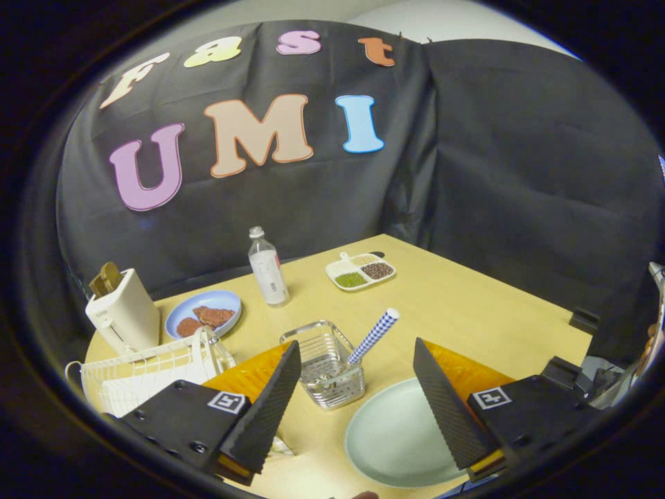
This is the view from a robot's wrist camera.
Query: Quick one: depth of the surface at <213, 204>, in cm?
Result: approx. 69.4 centimeters
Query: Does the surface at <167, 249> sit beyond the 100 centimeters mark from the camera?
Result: no
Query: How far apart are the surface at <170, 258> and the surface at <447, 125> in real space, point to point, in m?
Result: approx. 1.385 meters
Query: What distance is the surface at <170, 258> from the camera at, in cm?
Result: approx. 67.4 centimeters
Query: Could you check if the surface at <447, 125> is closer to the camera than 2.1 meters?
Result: yes
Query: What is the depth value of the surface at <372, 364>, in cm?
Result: approx. 31.3 centimeters
